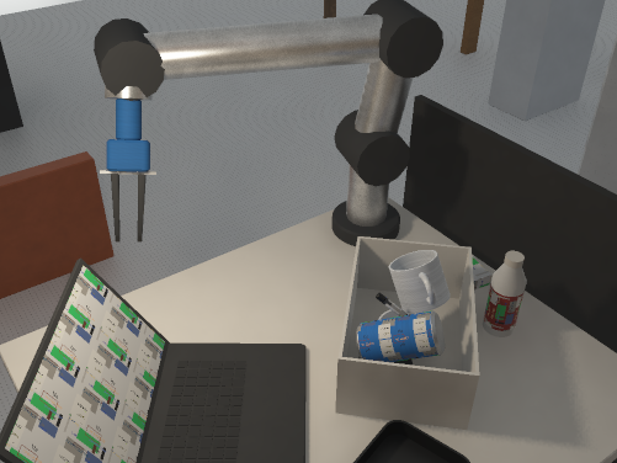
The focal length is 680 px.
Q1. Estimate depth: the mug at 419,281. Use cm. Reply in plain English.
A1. The camera is separated from the mug at 419,281 by 108.0 cm.

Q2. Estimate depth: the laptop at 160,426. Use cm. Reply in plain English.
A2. The laptop at 160,426 sits 101.0 cm from the camera.

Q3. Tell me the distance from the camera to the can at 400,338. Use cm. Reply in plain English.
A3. As far as I can tell, the can at 400,338 is 99.8 cm from the camera.

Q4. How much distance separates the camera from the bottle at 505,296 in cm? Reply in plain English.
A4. The bottle at 505,296 lies at roughly 112.9 cm from the camera.

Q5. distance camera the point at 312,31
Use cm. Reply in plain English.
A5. The distance between the lens and the point at 312,31 is 116.8 cm.

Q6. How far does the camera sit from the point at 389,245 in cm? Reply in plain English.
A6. From where the picture was taken, the point at 389,245 is about 121.1 cm away.

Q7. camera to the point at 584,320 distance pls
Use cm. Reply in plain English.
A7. The range from the camera to the point at 584,320 is 131.0 cm.

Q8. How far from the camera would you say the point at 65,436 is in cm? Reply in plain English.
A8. The camera is separated from the point at 65,436 by 86.0 cm.

